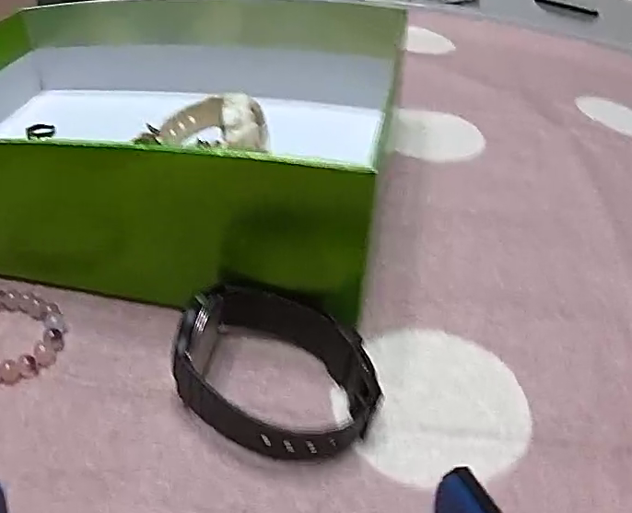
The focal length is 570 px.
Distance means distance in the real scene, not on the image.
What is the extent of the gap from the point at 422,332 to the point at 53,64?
33.3 centimetres

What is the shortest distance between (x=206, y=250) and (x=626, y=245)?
0.719 feet

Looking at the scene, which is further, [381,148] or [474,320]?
[474,320]

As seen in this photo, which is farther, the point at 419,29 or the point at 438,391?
the point at 419,29

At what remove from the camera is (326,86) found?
1.175 feet

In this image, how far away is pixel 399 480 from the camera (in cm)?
16.7

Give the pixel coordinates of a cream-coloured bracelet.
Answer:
(228, 120)

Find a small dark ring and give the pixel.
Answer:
[41,129]

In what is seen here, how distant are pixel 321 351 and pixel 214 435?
0.162 feet

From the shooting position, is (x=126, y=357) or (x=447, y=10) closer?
(x=126, y=357)

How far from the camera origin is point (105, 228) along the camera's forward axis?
0.653 feet

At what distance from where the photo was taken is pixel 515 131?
36.1 centimetres

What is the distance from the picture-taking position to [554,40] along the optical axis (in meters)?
0.552

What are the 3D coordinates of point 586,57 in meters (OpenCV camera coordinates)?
(0.287, -0.211, 0.520)

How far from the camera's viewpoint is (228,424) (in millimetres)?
166

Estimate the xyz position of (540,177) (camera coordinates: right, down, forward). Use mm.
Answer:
(133, -49, 316)

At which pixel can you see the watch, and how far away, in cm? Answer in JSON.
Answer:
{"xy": [275, 373], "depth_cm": 19.9}

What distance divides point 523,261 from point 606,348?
0.059 metres

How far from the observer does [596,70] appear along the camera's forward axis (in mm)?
492

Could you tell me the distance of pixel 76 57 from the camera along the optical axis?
0.372m
